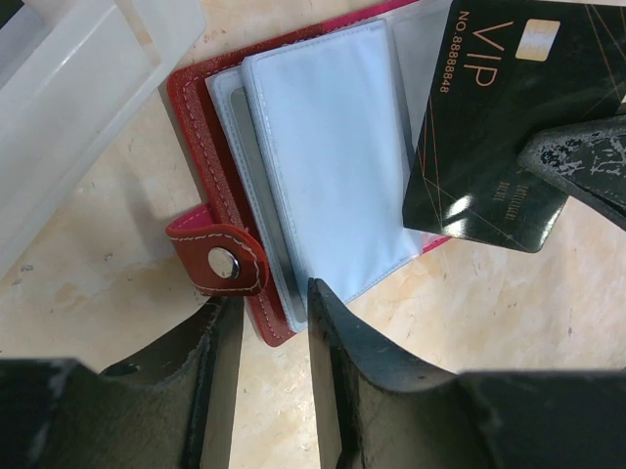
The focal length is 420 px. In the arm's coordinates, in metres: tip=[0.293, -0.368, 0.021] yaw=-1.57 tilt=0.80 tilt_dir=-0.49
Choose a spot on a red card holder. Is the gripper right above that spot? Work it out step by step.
Red card holder: pixel (212, 229)
Going straight down, the gripper lands at: (273, 289)
Offset right in the picture ≈ -0.025 m
Offset up in the picture ≈ 0.026 m
Picture right, in the arm's axes = (cos(yaw), sin(yaw)) = (cos(-1.57), sin(-1.57)) = (0.001, -1.000)
Picture up, in the arm's axes = (-sin(yaw), cos(yaw)) = (1.000, 0.001)
Move = offset right * picture right + offset up * picture up = -0.025 * (0.001, -1.000) + 0.026 * (1.000, 0.001) = (0.026, 0.025) m
New position = tip + move = (0.293, -0.368) + (0.026, 0.025) = (0.319, -0.343) m
Distance to move = sqrt(0.026^2 + 0.025^2) = 0.036 m
Lined up (within 0.02 m)? 0.036 >= 0.02, so no
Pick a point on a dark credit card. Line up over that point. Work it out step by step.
Dark credit card: pixel (541, 59)
Going straight down, the gripper lands at: (273, 289)
Offset right in the picture ≈ 0.070 m
Offset up in the picture ≈ 0.076 m
Picture right, in the arm's axes = (cos(yaw), sin(yaw)) = (cos(-1.57), sin(-1.57)) = (0.001, -1.000)
Picture up, in the arm's axes = (-sin(yaw), cos(yaw)) = (1.000, 0.001)
Move = offset right * picture right + offset up * picture up = 0.070 * (0.001, -1.000) + 0.076 * (1.000, 0.001) = (0.076, -0.070) m
New position = tip + move = (0.293, -0.368) + (0.076, -0.070) = (0.369, -0.438) m
Distance to move = sqrt(0.076^2 + (-0.070)^2) = 0.103 m
Already lined up (within 0.02 m)? 0.103 >= 0.02, so no
